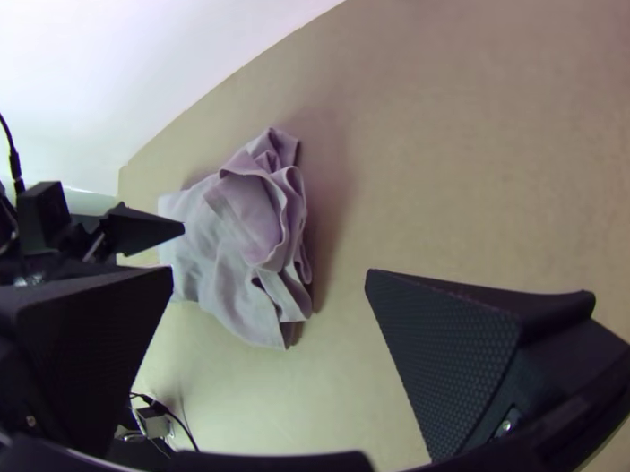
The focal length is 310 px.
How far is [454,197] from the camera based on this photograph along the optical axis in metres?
0.231

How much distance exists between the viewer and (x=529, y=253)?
0.629 feet

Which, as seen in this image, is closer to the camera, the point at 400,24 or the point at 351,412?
the point at 400,24

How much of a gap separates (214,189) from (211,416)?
39.8cm

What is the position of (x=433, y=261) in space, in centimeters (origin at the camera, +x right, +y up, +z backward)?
(9.8, -2.3, -24.2)

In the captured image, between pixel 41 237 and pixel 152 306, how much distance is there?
197mm

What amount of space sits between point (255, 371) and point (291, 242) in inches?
7.78

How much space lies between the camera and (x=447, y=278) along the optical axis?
0.234m

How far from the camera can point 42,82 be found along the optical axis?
0.338 metres

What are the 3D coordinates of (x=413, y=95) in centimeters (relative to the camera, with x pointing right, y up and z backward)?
(9.3, 12.3, -24.9)

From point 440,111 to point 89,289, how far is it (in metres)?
0.268

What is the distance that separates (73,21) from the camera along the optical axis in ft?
0.797

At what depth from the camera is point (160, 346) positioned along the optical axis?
0.568 metres

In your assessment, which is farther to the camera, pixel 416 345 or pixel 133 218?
pixel 133 218

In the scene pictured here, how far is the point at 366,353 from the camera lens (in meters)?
0.278

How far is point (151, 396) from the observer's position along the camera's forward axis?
620 millimetres

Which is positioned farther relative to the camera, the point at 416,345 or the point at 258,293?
the point at 258,293

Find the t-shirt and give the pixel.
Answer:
(231, 223)
